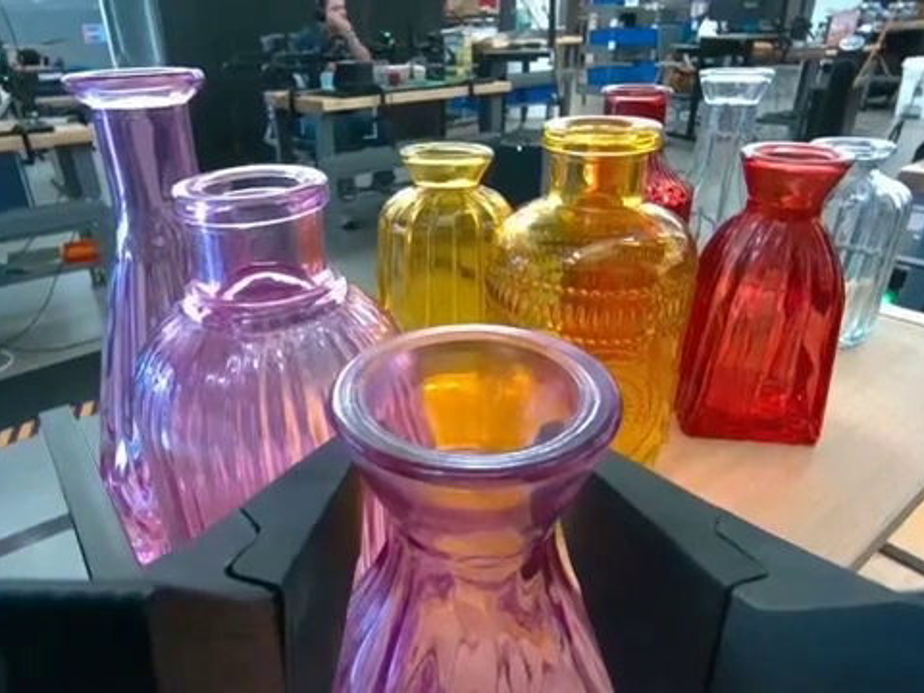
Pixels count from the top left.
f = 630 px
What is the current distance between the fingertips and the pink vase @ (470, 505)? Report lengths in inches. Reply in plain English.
I estimate 1.4 inches.
